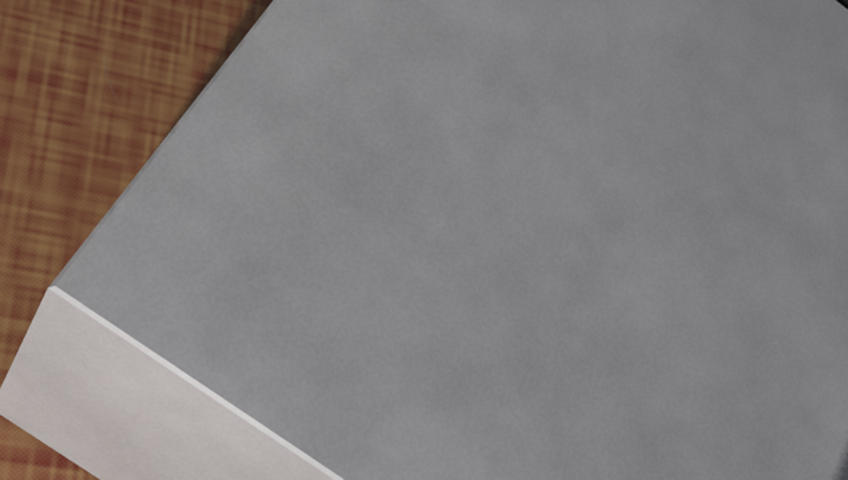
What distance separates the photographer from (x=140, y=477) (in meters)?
0.292

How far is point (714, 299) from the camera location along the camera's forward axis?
303 millimetres

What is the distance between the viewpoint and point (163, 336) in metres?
0.243

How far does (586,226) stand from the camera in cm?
29.6

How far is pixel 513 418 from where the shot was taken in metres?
0.268

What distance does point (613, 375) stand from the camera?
0.926 feet

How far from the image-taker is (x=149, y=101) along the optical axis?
1.156 ft

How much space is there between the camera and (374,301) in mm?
265

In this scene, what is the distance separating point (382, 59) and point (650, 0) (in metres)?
0.083

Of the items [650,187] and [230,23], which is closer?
[650,187]

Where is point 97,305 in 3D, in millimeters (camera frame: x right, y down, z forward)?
(-60, 12, 240)

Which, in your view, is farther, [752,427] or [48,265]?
[48,265]

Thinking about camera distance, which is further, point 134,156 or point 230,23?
point 230,23

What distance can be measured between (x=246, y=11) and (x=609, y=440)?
0.174 meters

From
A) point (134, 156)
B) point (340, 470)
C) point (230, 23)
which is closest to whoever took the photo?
point (340, 470)

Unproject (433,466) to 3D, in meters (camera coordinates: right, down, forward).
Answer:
(0.002, 0.044, 0.256)

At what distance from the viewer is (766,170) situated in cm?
32.7

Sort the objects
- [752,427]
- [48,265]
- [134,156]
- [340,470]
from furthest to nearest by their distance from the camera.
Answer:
1. [134,156]
2. [48,265]
3. [752,427]
4. [340,470]

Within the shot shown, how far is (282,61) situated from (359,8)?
0.084 ft

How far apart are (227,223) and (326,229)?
21 millimetres

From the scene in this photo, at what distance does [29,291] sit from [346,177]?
0.309 feet

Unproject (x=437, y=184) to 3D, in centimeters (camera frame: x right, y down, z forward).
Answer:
(0.3, -1.2, 28.3)

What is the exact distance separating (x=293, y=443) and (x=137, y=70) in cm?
14.8
